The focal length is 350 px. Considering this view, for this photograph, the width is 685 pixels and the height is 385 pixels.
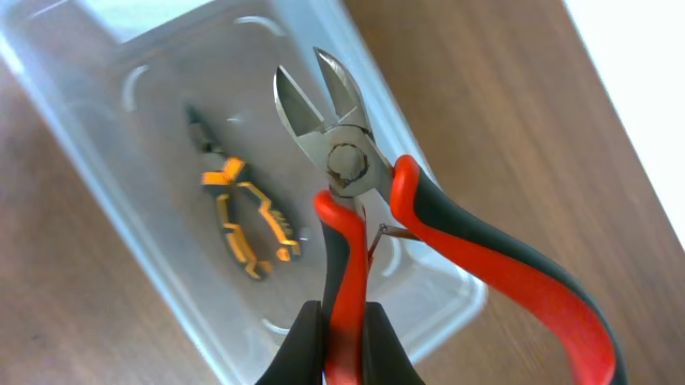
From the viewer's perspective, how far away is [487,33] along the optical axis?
14.41 inches

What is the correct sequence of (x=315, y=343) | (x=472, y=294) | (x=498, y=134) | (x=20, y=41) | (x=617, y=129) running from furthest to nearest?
(x=617, y=129) → (x=498, y=134) → (x=20, y=41) → (x=472, y=294) → (x=315, y=343)

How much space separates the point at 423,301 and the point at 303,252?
0.132 metres

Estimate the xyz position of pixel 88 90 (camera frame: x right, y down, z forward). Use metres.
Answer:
(-0.214, -0.086, 0.294)

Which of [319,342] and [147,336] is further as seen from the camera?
[147,336]

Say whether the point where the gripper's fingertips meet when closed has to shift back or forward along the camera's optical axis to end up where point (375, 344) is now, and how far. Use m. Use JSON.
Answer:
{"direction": "back", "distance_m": 0.027}

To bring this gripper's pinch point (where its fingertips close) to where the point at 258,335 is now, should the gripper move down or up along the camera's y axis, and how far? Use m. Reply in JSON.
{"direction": "down", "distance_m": 0.099}

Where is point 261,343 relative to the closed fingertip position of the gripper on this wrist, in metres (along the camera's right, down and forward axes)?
(-0.072, 0.107, 0.227)

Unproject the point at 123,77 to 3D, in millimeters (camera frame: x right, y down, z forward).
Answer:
(-187, -99, 299)

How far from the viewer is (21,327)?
0.935ft

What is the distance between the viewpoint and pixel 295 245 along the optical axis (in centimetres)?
32.2

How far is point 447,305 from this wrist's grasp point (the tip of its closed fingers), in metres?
0.187

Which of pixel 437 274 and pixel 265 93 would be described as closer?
pixel 265 93

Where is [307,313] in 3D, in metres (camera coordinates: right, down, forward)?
(-0.008, 0.030, 0.084)

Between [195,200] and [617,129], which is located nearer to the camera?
[195,200]

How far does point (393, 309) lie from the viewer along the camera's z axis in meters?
0.345

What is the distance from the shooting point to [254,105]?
1.050 ft

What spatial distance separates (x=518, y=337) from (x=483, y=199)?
0.512 ft

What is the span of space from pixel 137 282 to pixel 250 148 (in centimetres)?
15.4

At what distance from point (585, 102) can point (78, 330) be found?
0.557 m

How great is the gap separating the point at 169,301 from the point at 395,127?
245mm

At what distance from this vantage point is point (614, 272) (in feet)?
1.307

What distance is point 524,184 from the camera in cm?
37.5

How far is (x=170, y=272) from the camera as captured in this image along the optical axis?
0.306 m

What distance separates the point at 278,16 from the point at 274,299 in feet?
0.867

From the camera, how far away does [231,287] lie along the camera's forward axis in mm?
316

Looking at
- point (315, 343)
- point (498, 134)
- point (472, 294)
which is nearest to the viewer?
point (315, 343)
